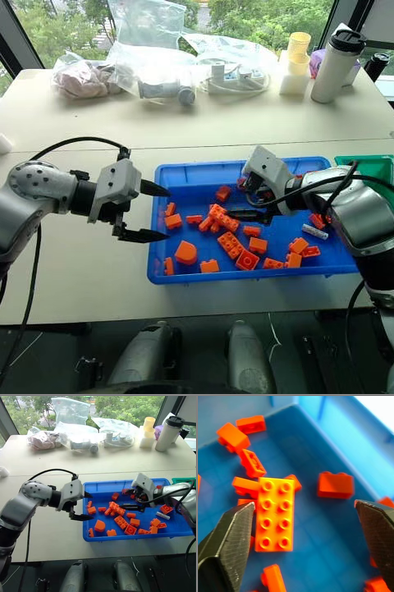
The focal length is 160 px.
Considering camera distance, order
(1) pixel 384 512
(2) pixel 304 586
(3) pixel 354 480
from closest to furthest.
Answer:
(1) pixel 384 512 → (2) pixel 304 586 → (3) pixel 354 480

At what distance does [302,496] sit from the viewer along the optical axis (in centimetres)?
15.9

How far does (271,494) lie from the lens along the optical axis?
0.142 m

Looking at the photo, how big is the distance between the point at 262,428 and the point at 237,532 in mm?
151

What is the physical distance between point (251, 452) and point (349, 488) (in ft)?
0.343

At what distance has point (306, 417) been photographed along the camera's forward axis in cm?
19.2

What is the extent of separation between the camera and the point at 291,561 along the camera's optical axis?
5.37 inches

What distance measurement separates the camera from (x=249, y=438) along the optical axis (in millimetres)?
184

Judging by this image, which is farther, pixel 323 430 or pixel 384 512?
pixel 323 430

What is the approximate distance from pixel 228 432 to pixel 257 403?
4.9 cm

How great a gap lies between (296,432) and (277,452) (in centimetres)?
3.5

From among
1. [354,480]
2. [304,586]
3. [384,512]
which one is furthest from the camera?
[354,480]

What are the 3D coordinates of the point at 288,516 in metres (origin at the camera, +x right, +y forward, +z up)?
(-0.007, 0.137, -0.019)

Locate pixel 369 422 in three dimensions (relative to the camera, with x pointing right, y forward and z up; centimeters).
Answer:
(5.6, 12.6, 5.5)

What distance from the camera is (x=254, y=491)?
0.146m

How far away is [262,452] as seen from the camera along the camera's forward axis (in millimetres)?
177

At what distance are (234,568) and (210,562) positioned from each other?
0.044ft

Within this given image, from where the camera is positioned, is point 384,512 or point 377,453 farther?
point 377,453

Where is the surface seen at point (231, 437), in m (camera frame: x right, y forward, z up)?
(-0.069, 0.168, 0.060)

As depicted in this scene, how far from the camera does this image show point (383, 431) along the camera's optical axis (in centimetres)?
11.9

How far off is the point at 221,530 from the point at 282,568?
8.6 cm

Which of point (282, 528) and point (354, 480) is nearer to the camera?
point (282, 528)

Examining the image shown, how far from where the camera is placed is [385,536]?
7.3cm
